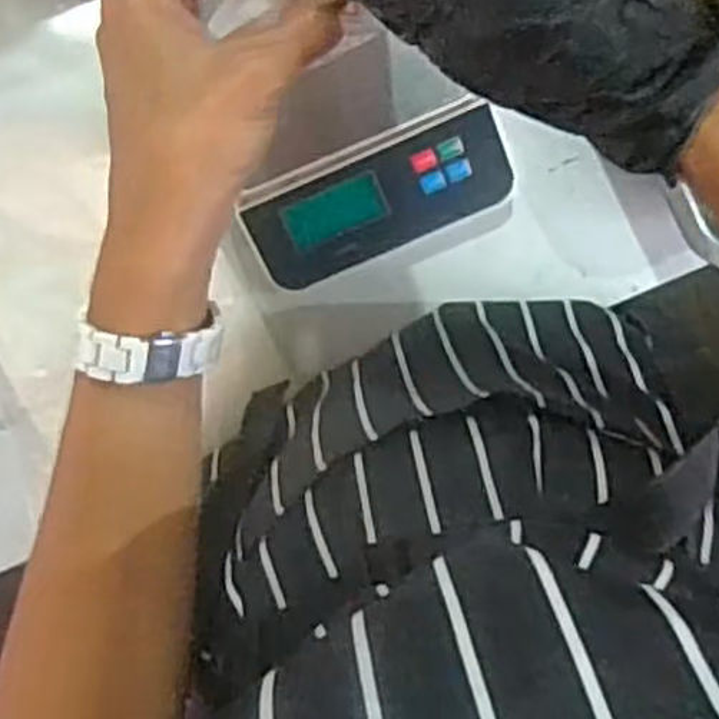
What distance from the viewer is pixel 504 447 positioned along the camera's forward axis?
40.6cm

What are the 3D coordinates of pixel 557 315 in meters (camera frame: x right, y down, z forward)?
(0.105, -0.027, 0.545)

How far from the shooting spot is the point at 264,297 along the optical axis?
1.923 ft

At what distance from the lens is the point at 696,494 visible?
39.9 centimetres

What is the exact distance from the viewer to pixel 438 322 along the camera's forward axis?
0.537m

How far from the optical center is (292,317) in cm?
59.8

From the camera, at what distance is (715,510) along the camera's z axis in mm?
408

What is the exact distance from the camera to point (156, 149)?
0.290 meters

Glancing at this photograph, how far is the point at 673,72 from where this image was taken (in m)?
0.270

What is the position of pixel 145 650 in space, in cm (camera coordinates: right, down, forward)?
(-7.0, 9.1, 33.4)

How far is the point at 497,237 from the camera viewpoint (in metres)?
0.597

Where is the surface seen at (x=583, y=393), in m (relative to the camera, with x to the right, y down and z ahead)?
(0.099, 0.012, 0.463)
